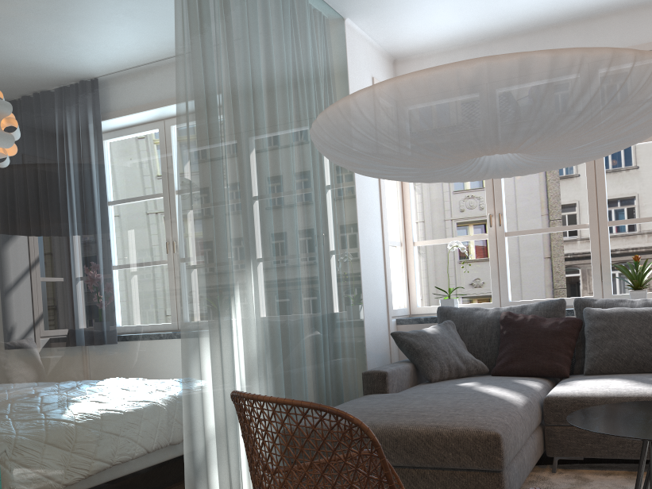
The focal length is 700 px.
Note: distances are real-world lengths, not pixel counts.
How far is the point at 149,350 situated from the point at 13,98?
3.21ft

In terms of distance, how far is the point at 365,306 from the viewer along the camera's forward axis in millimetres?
4600

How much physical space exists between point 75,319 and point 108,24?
1.08 metres

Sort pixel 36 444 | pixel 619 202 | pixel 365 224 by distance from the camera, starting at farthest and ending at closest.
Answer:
pixel 619 202 → pixel 365 224 → pixel 36 444

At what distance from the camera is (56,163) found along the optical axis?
228 centimetres

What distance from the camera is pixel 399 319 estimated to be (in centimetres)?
511

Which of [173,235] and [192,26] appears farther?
[192,26]

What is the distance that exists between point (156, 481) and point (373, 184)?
2903 mm

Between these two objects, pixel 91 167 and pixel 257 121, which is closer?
pixel 91 167

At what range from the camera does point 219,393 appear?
2965mm

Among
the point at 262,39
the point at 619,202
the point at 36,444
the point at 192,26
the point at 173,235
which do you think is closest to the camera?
the point at 36,444

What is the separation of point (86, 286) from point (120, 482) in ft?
2.27

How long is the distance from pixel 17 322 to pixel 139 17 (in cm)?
132

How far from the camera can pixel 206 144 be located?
3.09 metres

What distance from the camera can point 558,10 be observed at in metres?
4.88

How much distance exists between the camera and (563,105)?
7.50ft

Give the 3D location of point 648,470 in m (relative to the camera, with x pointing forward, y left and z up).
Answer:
(2.48, -1.16, -0.81)

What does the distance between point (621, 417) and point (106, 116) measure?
209 centimetres

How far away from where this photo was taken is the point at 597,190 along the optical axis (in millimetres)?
4908

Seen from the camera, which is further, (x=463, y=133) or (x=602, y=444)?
(x=602, y=444)

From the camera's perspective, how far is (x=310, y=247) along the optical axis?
3935mm

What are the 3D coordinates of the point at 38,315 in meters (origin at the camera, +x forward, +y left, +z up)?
(2.13, 0.88, -0.22)

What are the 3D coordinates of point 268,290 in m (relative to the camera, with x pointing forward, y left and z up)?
(3.45, 0.28, -0.23)
